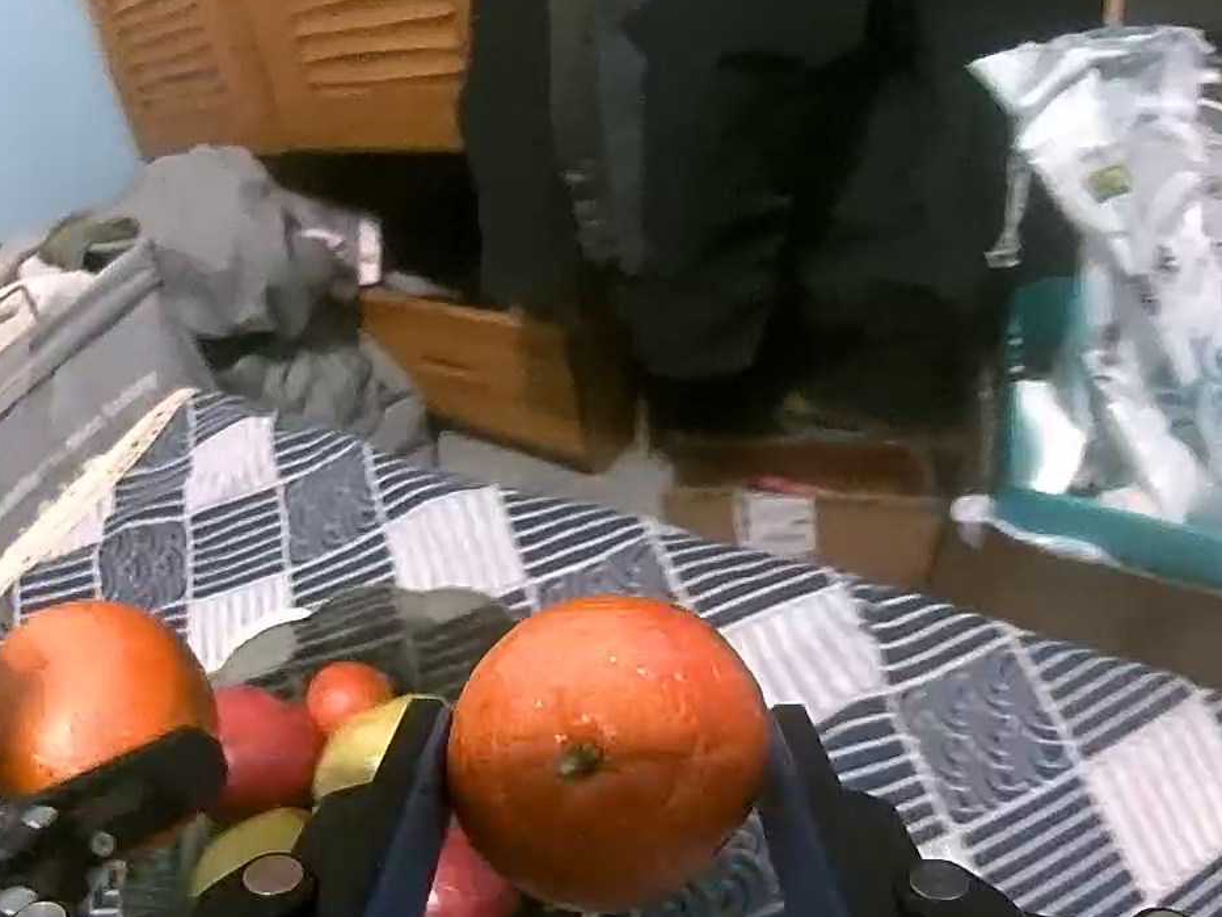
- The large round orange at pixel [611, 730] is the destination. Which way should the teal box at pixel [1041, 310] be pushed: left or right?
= left
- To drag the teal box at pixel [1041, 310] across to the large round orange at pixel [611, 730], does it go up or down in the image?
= down
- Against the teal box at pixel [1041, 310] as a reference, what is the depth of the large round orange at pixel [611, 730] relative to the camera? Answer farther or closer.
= closer
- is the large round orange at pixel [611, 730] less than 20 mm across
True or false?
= False
